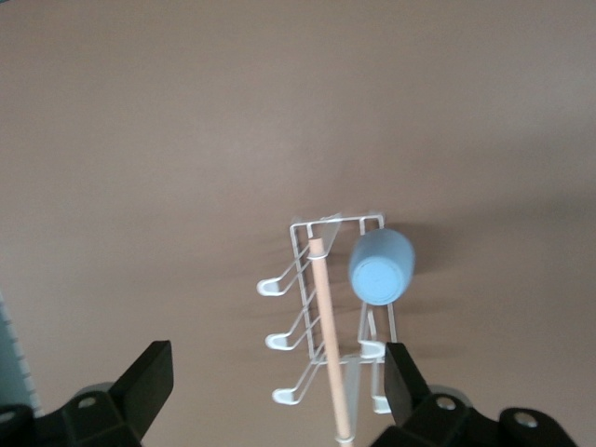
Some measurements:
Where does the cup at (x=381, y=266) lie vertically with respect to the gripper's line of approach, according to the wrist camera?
up: 0.005 m
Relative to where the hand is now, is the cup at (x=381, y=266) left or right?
right
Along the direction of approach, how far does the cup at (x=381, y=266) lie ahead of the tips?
0.202 m
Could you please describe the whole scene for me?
A white wire rack with several hooks and a light wooden rod stands on a plain surface, with a light blue cup on one side of it. Two black gripper fingers reach in from the lower corners. Part of a pale bluish object with a ridged edge is visible at the left side.
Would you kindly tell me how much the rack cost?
Sorry, I can't tell its price.
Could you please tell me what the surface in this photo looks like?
It is a smooth, plain, brownish-beige surface with a soft sheen.
